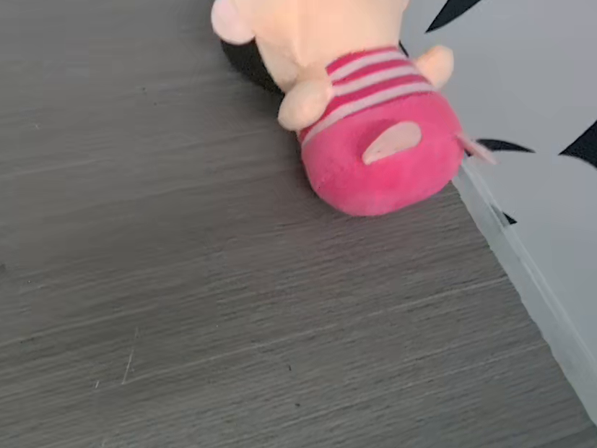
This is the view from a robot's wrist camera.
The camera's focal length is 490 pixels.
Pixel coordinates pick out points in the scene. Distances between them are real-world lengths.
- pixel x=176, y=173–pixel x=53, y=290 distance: 4.1 inches.
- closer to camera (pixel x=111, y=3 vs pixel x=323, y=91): Pixel x=323, y=91.
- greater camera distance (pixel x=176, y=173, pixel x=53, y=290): Pixel x=176, y=173.
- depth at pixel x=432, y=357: 12.1 inches.
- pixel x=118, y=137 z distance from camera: 11.7 inches.
